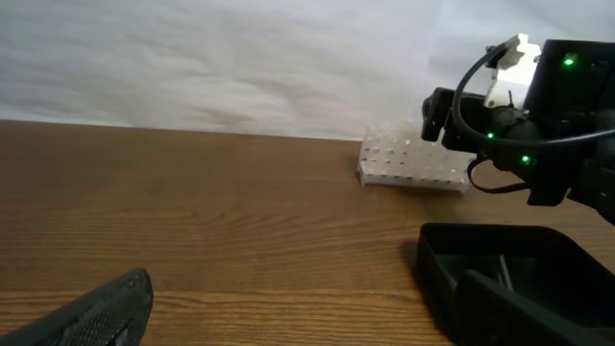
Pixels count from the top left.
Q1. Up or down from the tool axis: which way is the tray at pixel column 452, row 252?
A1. Move down.

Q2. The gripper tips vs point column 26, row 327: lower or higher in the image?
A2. In the image, the gripper tips appear higher than point column 26, row 327.

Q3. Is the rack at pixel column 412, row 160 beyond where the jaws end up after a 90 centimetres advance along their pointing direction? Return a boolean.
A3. False

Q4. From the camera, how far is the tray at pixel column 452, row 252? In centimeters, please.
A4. 36.8 centimetres or so.

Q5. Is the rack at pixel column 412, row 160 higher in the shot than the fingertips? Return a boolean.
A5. True.

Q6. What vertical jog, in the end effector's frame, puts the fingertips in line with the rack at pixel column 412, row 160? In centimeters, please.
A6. It's 12.4 centimetres down.

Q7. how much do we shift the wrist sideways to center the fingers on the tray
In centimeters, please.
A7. Estimate: 16.5 centimetres to the right.

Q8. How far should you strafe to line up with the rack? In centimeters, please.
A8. Maybe 15.0 centimetres to the right.

